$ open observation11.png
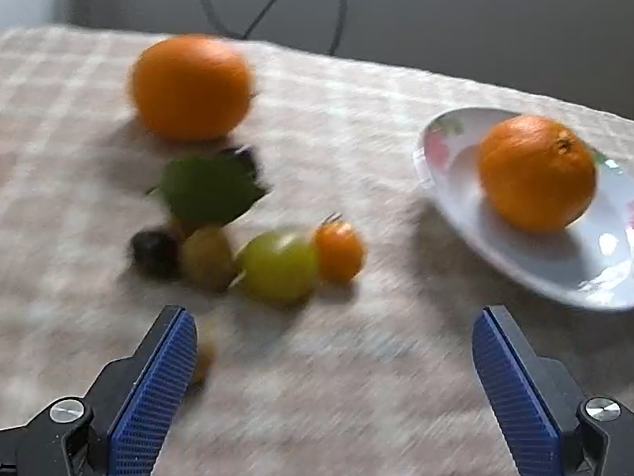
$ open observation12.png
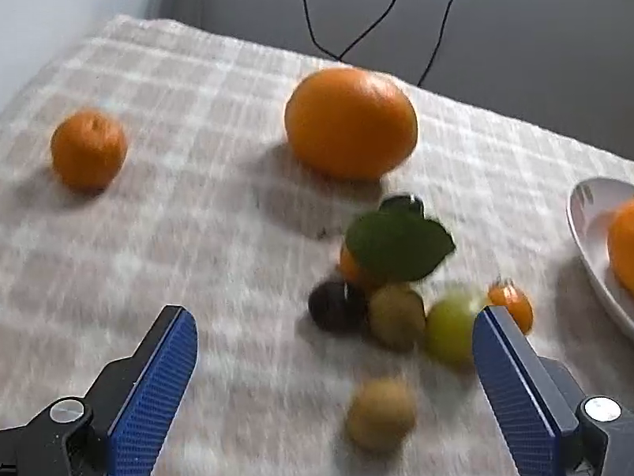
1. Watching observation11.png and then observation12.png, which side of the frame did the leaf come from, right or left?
left
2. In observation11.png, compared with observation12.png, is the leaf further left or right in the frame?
left
